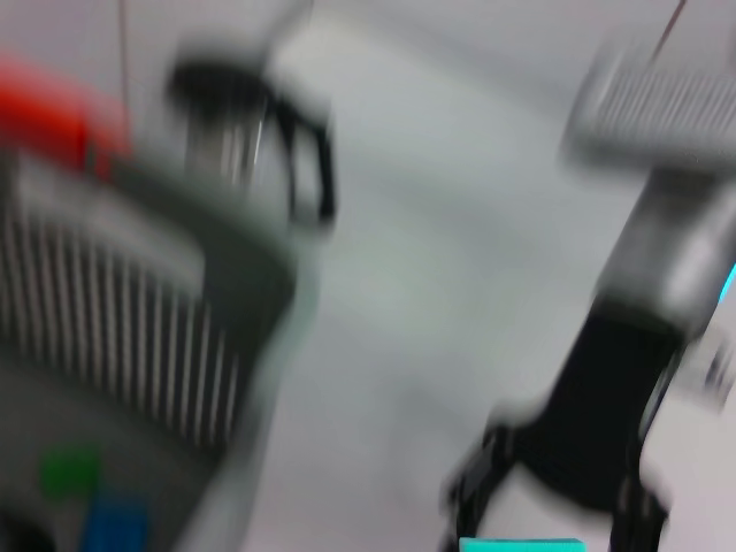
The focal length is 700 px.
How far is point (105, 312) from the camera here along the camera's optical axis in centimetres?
37.6

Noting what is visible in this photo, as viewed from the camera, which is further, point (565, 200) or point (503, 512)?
point (565, 200)

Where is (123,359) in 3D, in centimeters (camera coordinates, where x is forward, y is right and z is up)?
(39.1, -13.1, -4.4)

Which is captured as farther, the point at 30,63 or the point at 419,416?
the point at 419,416

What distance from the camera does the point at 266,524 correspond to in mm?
431

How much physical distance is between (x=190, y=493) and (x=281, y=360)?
0.20m

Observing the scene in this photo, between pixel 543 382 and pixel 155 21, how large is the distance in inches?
15.91

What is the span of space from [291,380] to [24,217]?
0.22m

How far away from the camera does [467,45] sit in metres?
0.79

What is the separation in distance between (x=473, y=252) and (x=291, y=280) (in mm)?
366

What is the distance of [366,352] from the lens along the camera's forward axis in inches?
21.22

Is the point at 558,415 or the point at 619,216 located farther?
the point at 619,216

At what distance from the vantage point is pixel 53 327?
39.6 cm

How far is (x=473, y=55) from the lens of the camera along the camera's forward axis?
79.5 centimetres

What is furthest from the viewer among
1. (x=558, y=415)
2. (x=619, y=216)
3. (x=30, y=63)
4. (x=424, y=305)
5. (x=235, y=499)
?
(x=619, y=216)

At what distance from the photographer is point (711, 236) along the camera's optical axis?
325 mm

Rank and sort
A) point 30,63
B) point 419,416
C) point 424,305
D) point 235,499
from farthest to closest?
point 424,305
point 419,416
point 30,63
point 235,499

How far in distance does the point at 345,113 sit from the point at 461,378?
0.36m

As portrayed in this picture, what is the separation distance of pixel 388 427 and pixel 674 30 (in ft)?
1.66

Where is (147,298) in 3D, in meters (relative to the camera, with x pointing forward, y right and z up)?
(0.361, -0.109, -0.009)

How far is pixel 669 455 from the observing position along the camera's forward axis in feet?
1.73

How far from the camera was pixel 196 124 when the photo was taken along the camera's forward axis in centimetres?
49.8

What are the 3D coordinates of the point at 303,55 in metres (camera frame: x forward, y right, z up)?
(0.839, -0.068, 0.269)
